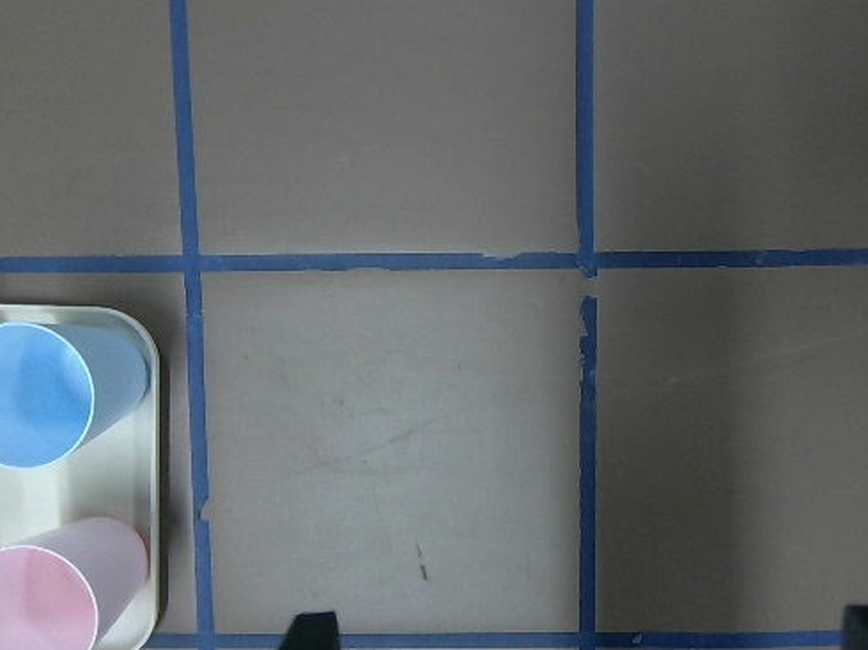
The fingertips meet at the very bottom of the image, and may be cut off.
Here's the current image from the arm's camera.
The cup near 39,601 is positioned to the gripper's left.
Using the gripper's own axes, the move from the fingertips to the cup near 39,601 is 297 mm left, 136 mm down and 302 mm forward.
